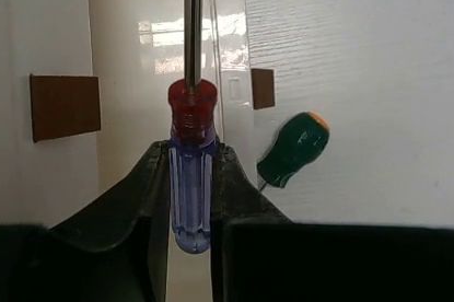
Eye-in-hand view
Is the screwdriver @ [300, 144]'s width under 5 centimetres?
yep
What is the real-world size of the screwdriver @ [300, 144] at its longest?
6.3 centimetres
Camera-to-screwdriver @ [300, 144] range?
31.1 centimetres
